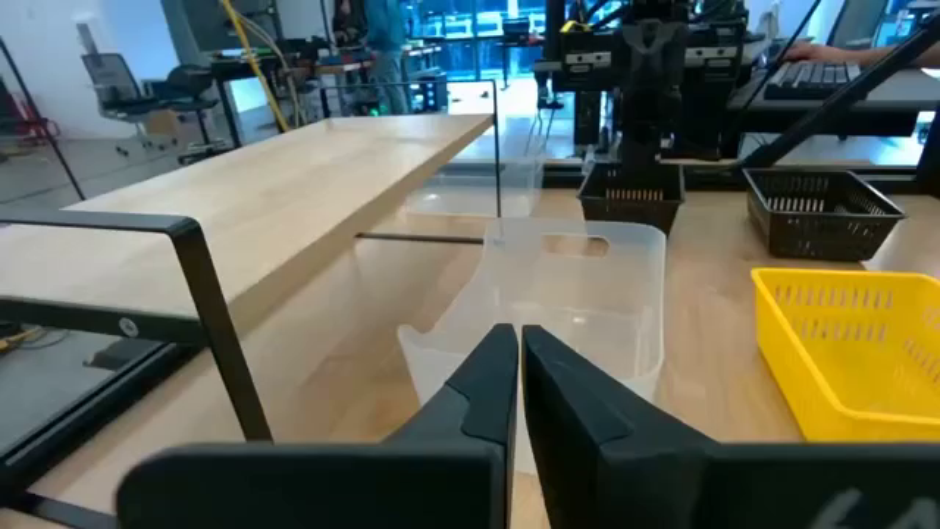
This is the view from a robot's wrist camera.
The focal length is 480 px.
Question: How much does the wrist need to advance for the fingertips to be even with the yellow basket at (846, 322) in cm?
Answer: 21.9

Question: How far laterally do the gripper fingers have to travel to be aligned with the yellow basket at (846, 322) in cm? Use signs: + is right.
Answer: +26.6

